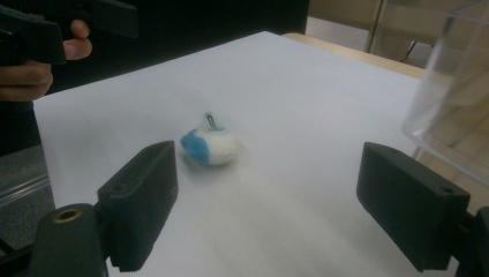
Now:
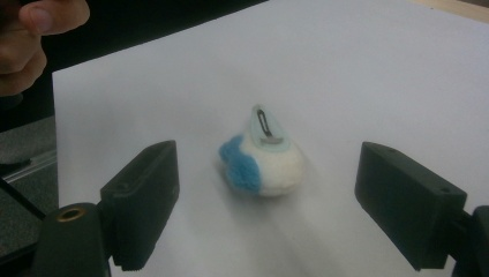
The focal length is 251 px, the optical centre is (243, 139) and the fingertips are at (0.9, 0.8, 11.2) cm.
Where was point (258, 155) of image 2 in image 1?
[206, 136]
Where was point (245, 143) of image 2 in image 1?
[198, 132]
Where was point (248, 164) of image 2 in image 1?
[200, 142]
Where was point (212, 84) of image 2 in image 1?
[173, 103]
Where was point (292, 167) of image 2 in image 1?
[229, 143]
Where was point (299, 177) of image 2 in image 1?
[234, 149]
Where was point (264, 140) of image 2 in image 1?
[211, 129]
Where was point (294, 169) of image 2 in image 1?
[231, 144]
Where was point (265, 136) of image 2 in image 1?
[211, 127]
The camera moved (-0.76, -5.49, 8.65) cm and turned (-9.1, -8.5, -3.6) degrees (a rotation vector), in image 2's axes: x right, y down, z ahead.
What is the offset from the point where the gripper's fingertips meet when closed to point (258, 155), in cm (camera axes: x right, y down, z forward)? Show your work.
In image 1: (206, 136)
Lens distortion: small
With the camera's turn undone = (206, 136) rotated by (9.1, 8.5, 3.6) degrees = (245, 95)
Disparity in y = 95 − 155 = -60 px
Pixels from centre = 95 − 139 = -44 px
Depth = (focal length × move down − pixels from centre × move ahead) ÷ disparity = (251 × (-5.49) − (-44) × 8.65) ÷ (-60) = (-1377.99 − (-380.6)) ÷ (-60) = -997.39 ÷ (-60) = 16.6 cm
Right of the camera = (x − centre x) × depth ÷ focal length = (258 − 243) × 16.6 ÷ 251 = 1.0 cm
Down from the camera = (y − centre y) × depth ÷ focal length = (155 − 139) × 16.6 ÷ 251 = 1.1 cm
Offset = (right, down, depth) − fingertips = (1.0, 1.1, 16.6) − (0.9, 0.8, 11.2) = (0.1, 0.3, 5.4) cm
Between the fingers? no
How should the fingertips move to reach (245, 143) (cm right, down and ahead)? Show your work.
In image 1: (198, 132)
Lens distortion: small
With the camera's turn undone = (198, 132) rotated by (9.1, 8.5, 3.6) degrees = (237, 90)
Disparity in y = 90 − 143 = -53 px
Pixels from centre = 90 − 139 = -49 px
Depth = (focal length × move down − pixels from centre × move ahead) ÷ disparity = (251 × (-5.49) − (-49) × 8.65) ÷ (-53) = (-1377.99 − (-423.85)) ÷ (-53) = -954.14 ÷ (-53) = 18.0 cm
Right of the camera = (x − centre x) × depth ÷ focal length = (245 − 243) × 18.0 ÷ 251 = 0.1 cm
Down from the camera = (y − centre y) × depth ÷ focal length = (143 − 139) × 18.0 ÷ 251 = 0.3 cm
Offset = (right, down, depth) − fingertips = (0.1, 0.3, 18.0) − (0.9, 0.8, 11.2) = (-0.8, -0.5, 6.8) cm
Between the fingers? no
